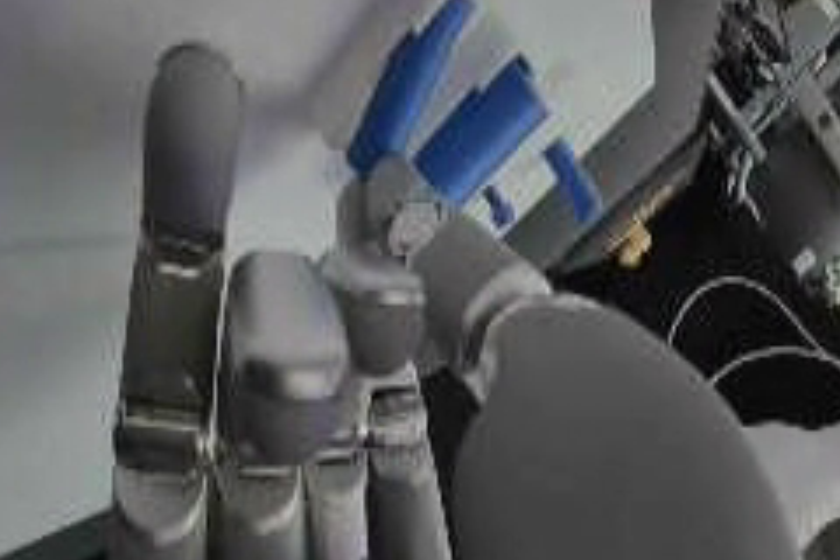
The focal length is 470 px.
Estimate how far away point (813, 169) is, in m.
1.067
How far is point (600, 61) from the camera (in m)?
0.230
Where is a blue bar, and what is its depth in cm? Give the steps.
Location: (495, 117)
Endpoints: (459, 104), (508, 153)
Size in pixels = √((508 - 459)² + (153 - 104)²) = 69 px
Real size ≈ 2.1 cm
Depth = focal length × real size / size in pixels = 470 × 2.1 / 69 = 14.3 cm
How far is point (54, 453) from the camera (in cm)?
16.5
